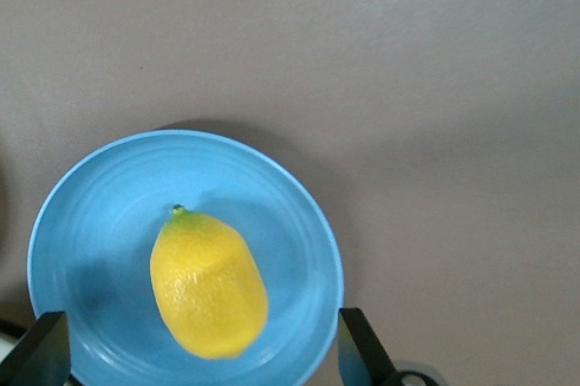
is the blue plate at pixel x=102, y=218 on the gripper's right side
no

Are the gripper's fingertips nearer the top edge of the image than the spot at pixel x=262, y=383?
yes

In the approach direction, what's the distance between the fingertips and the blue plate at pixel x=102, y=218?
about 4.7 inches

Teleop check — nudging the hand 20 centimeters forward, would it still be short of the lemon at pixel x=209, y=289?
no

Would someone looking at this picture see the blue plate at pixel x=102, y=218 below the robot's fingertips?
no

